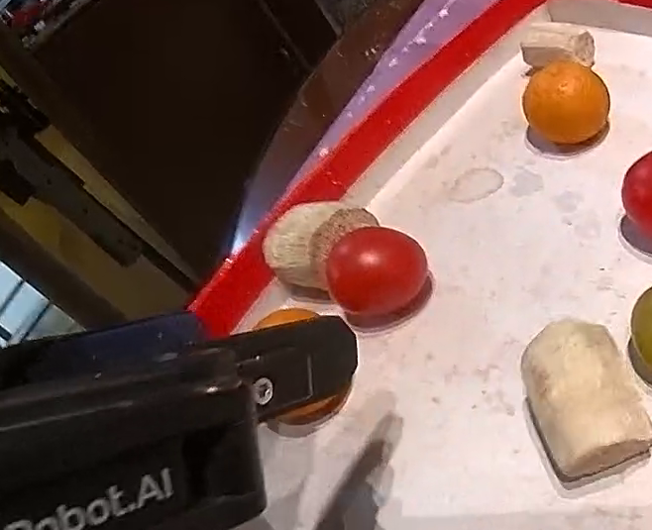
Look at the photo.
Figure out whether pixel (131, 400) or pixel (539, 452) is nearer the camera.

pixel (131, 400)

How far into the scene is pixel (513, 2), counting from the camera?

0.276 meters

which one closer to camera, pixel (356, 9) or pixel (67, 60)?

pixel (356, 9)

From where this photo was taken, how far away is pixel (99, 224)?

1.178 meters

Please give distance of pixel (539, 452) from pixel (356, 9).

0.646 meters

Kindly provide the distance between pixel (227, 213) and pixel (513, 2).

1.064 meters

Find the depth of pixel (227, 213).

1.298 meters

